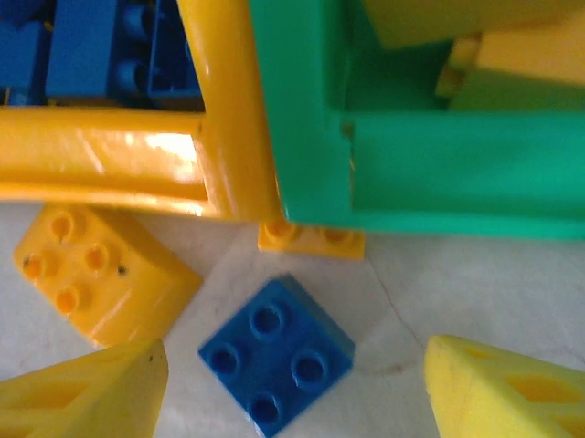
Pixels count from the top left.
If this photo were flipped left-to-right, would the blue brick located at x=274, y=356 be to the right or left of the yellow brick located at x=101, y=283?

left

To tow the yellow brick located at x=101, y=283 further from the centre of the photo, which side of it should the rope be tied to, left or right?

left

